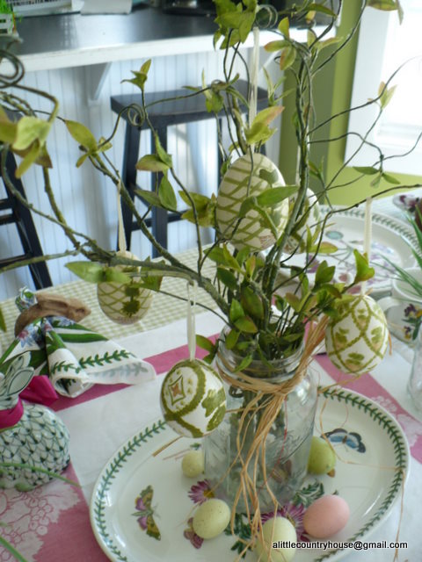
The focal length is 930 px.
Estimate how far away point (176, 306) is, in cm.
128.4
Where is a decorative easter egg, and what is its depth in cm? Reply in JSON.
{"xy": [243, 189], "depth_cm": 75.2}
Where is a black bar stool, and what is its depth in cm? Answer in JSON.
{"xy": [162, 124], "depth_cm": 206.9}
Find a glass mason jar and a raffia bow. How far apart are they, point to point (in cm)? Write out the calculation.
Glass mason jar: pixel (279, 436), depth ≈ 88.6 cm
Raffia bow: pixel (267, 418), depth ≈ 84.1 cm
Difference across the image ≈ 2.8 cm
Depth difference = 88.6 - 84.1 = 4.5 cm
Distance = sqrt(difference across the image^2 + depth difference^2) = sqrt(2.8^2 + 4.5^2) = 5.3 cm
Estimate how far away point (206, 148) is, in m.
2.64
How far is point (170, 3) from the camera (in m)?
2.29
